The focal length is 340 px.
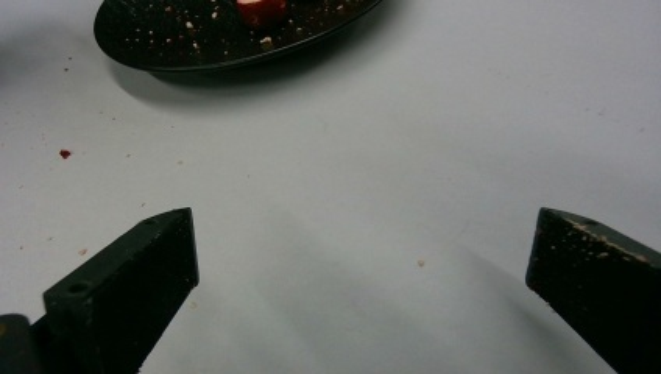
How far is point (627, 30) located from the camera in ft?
0.56

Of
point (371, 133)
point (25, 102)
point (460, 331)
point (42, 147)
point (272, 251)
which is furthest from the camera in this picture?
point (25, 102)

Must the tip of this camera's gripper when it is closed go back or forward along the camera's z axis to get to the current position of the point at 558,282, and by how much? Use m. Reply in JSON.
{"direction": "back", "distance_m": 0.036}

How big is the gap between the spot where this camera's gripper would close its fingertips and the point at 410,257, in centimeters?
2.5

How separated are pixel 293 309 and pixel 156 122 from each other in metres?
0.13

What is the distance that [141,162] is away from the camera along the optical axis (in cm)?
16.5

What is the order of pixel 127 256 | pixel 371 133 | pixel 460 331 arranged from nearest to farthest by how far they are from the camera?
1. pixel 127 256
2. pixel 460 331
3. pixel 371 133

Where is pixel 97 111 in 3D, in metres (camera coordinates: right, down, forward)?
(-0.136, -0.045, 0.197)

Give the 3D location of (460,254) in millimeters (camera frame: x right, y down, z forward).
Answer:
(45, 23, 115)

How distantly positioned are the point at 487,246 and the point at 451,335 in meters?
0.03

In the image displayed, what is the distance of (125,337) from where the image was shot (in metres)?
0.06

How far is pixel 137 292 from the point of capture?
0.211 ft

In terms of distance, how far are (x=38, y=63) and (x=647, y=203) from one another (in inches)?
14.07

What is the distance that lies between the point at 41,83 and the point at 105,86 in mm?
54

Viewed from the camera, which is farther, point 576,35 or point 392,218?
point 576,35

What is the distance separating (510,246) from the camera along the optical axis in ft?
0.37

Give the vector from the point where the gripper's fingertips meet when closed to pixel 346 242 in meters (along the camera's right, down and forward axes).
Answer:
(-0.003, 0.012, 0.012)

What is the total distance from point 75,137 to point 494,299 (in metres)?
0.22

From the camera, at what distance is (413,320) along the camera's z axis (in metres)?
0.10

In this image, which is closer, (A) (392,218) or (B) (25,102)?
(A) (392,218)

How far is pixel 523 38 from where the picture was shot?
0.585 ft

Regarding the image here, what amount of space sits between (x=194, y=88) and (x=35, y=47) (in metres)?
0.17

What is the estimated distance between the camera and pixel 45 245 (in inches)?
5.65

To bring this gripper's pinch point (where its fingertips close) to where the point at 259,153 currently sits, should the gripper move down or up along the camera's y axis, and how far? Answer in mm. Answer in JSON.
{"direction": "up", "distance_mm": 24}

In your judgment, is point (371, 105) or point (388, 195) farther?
point (371, 105)

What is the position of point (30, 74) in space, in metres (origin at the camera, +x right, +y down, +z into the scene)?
(-0.209, -0.080, 0.235)

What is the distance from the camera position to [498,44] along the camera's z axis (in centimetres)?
17.8
